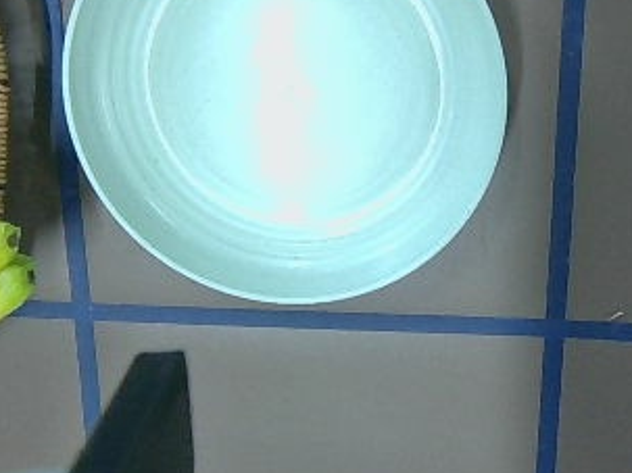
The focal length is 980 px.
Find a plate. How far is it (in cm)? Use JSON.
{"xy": [284, 63], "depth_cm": 44.4}
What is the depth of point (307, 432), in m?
0.509
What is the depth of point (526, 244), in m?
0.471
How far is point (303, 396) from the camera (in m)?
0.503
